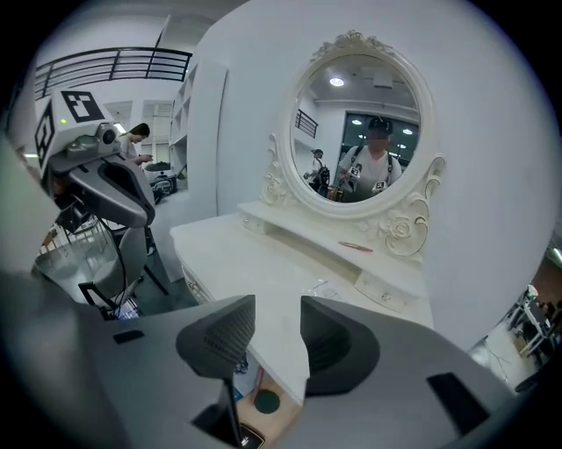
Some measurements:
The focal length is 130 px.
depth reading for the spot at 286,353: 18.1 cm.
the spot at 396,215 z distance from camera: 30.5 cm.
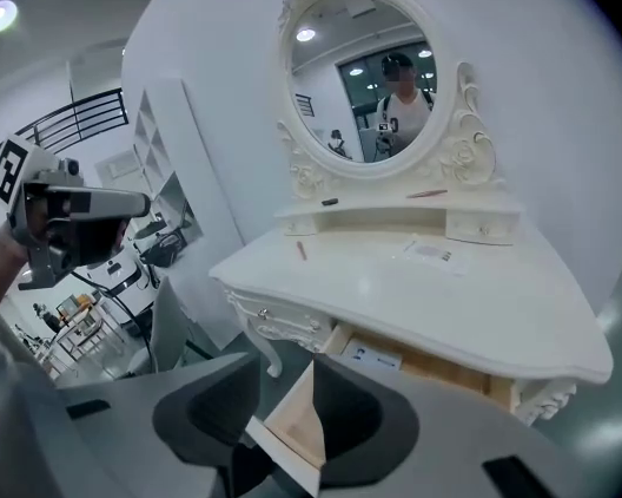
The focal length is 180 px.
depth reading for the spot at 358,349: 33.4 cm.
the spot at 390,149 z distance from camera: 48.2 cm.
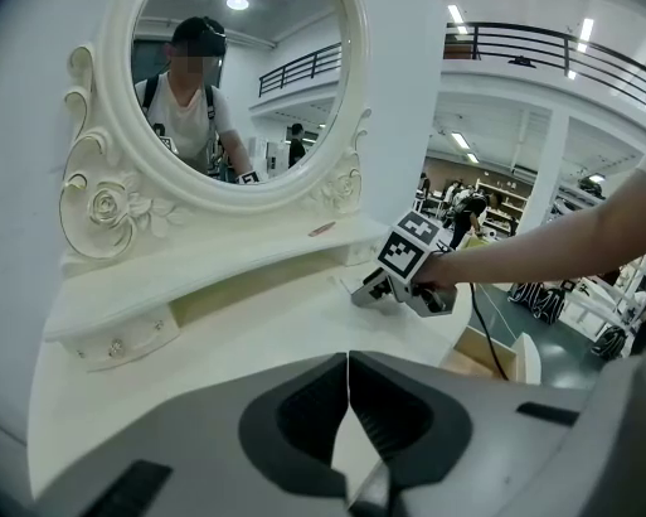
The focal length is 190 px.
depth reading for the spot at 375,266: 50.7 cm.
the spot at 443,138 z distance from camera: 352.7 cm.
